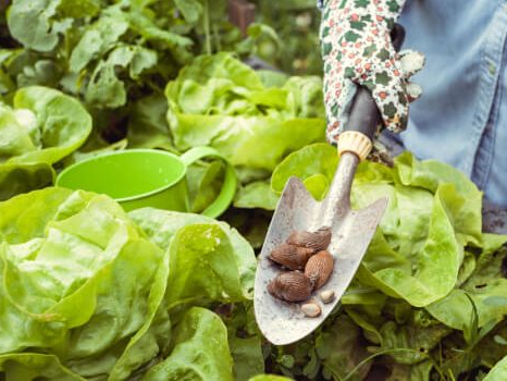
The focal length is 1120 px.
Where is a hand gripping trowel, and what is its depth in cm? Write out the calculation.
Location: (317, 218)
Edge pixels: (275, 344), (402, 28)
Span in pixels = √((402 − 275)² + (344 − 28)²) = 341 px
True span ≈ 30.1 cm
Depth = focal length × true span ÷ span in pixels = 1120 × 30.1 ÷ 341 = 98.9 cm
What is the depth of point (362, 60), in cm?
104.7
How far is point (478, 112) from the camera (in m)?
1.267
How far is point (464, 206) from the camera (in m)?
1.098
